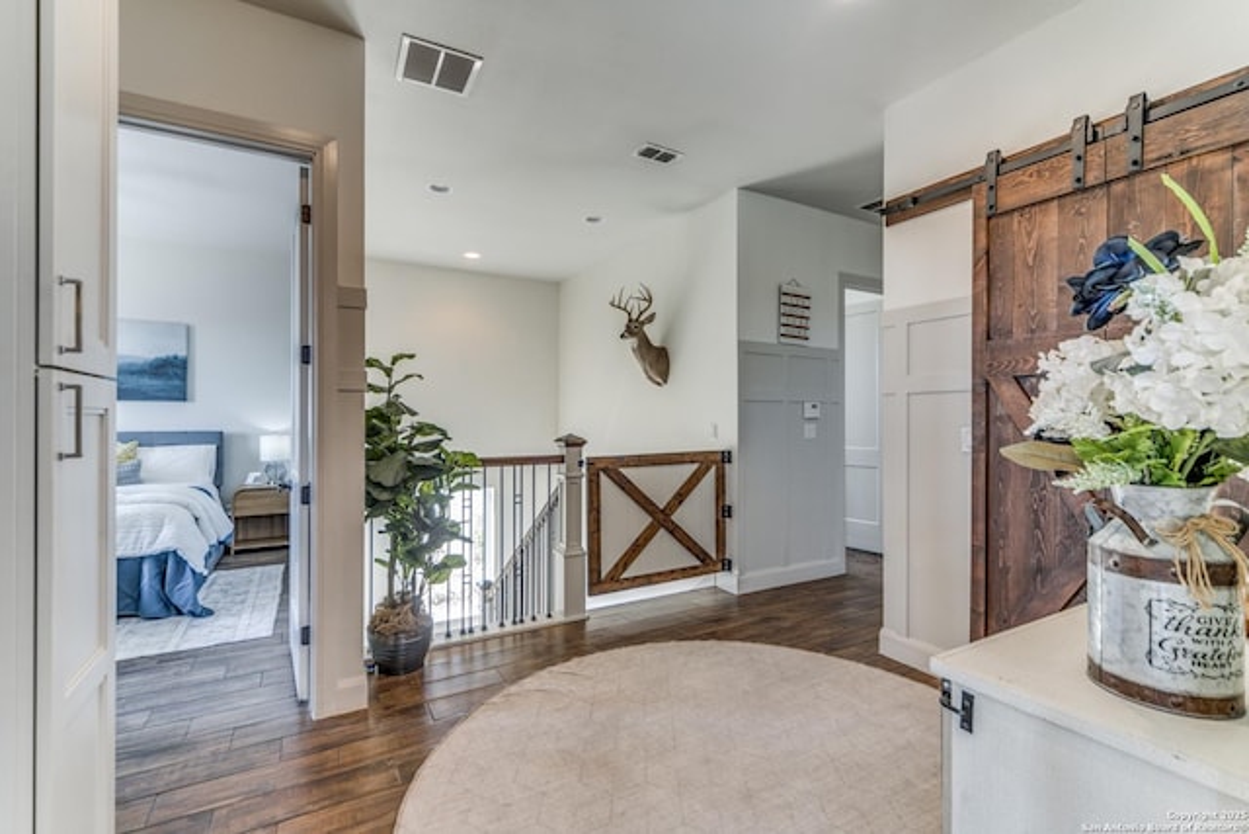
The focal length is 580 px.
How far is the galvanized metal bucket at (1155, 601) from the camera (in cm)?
73.6
